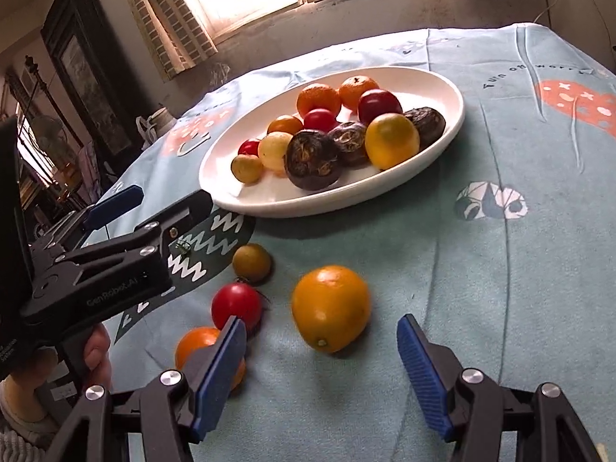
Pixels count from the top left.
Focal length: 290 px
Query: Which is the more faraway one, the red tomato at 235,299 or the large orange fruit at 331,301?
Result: The red tomato
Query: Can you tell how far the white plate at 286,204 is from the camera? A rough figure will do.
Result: 17 cm
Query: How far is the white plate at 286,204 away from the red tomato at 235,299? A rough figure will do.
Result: 6 cm
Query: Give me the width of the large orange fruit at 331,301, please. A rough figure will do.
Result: 4 cm
